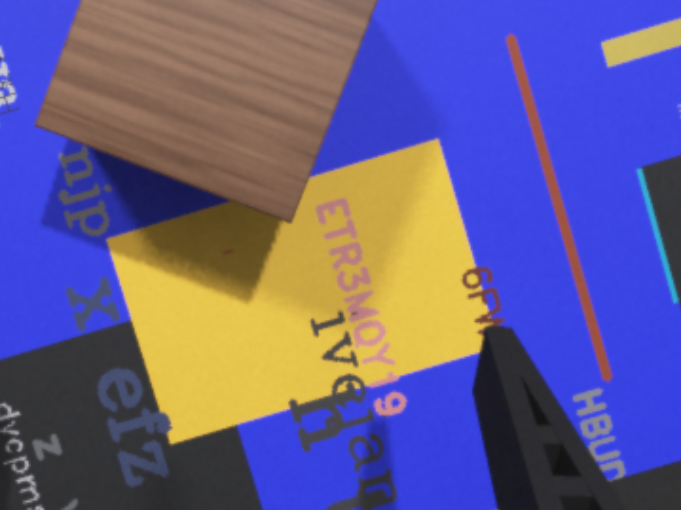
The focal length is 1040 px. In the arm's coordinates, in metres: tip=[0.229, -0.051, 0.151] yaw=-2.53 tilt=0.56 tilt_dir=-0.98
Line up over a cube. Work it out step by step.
Cube: pixel (211, 44)
Spot straight below the gripper: (231, 281)
Gap right in the picture ~ -0.003 m
Gap up in the picture ~ 0.043 m
Picture right, in the arm's axes = (cos(yaw), sin(yaw)) = (cos(-2.53), sin(-2.53)) = (-0.819, -0.574)
Picture up, in the arm's axes = (-sin(yaw), cos(yaw)) = (0.574, -0.819)
Move = gap right * picture right + gap up * picture up = -0.003 * (-0.819, -0.574) + 0.043 * (0.574, -0.819) = (0.027, -0.033) m
New position = tip + move = (0.229, -0.051) + (0.027, -0.033) = (0.256, -0.084) m
Length of the move = sqrt(0.027**2 + (-0.033)**2) = 0.043 m
Lined up before moving (within 0.02 m)? 0.043 >= 0.02, so no
